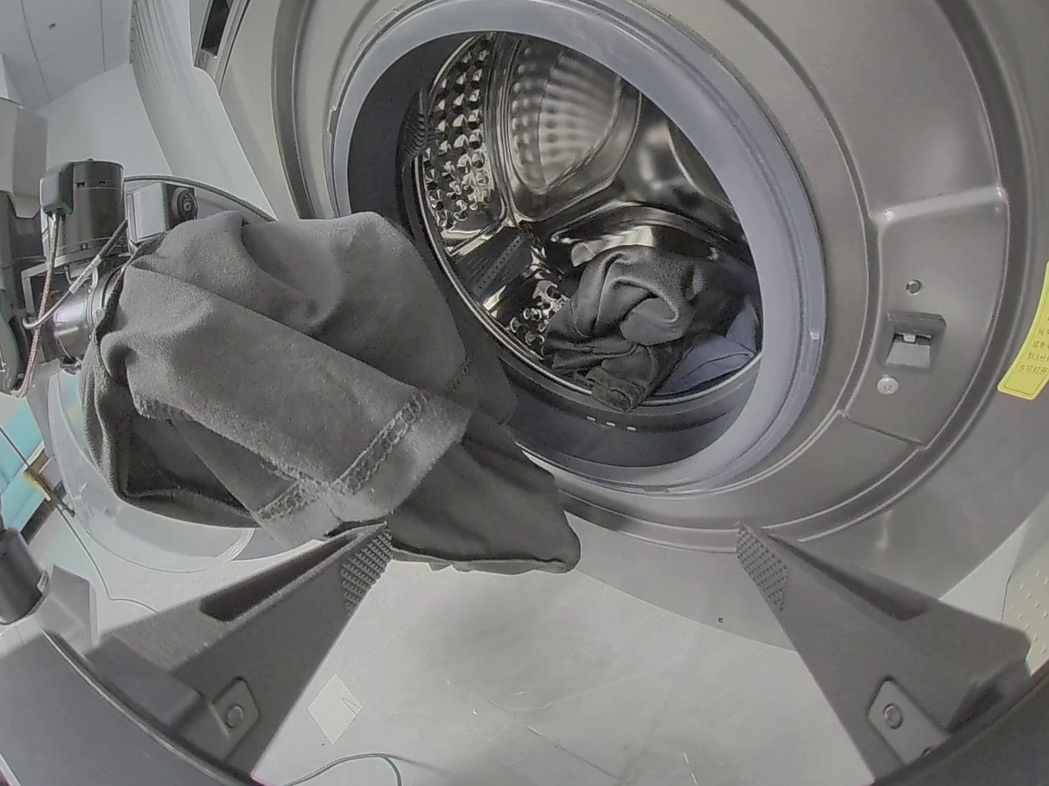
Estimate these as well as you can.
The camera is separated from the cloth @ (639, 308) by 32.6 centimeters.
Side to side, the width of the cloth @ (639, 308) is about 12.6 centimeters.
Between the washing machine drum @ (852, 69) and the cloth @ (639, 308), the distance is 25.9 centimeters.
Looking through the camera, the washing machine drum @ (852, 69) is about 7.1 centimeters away.
